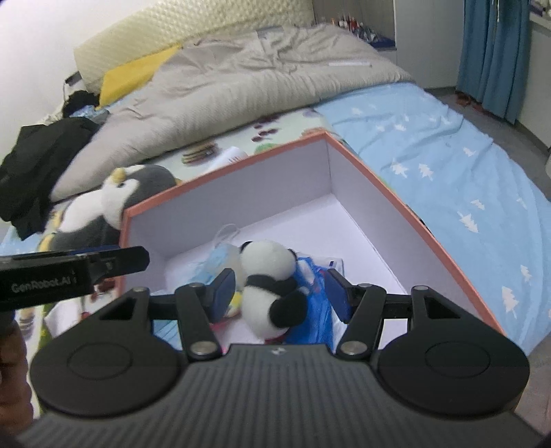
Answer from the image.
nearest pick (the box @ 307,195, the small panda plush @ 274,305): The small panda plush
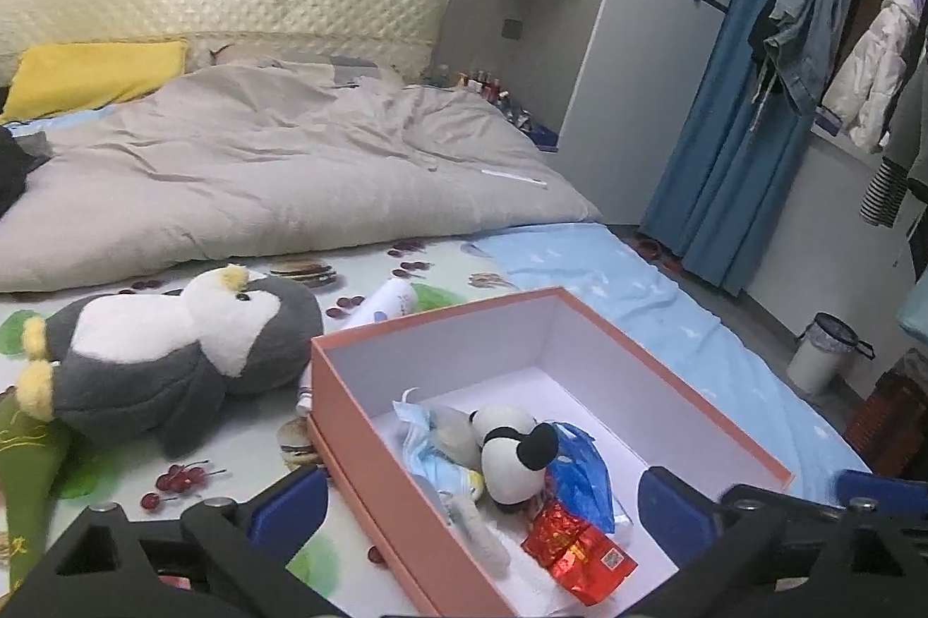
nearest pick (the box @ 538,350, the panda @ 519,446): The panda
